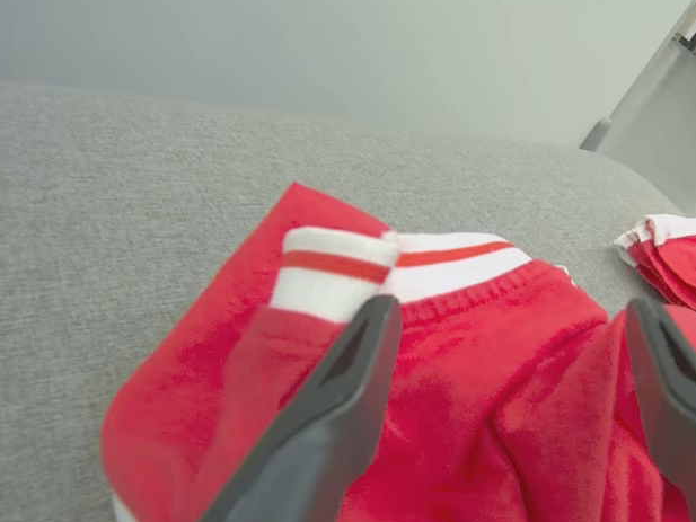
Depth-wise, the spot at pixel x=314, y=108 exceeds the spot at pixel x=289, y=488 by 67.8 cm.
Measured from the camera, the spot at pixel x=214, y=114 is 33.2 cm away.
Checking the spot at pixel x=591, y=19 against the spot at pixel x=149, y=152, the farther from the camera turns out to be the spot at pixel x=591, y=19.
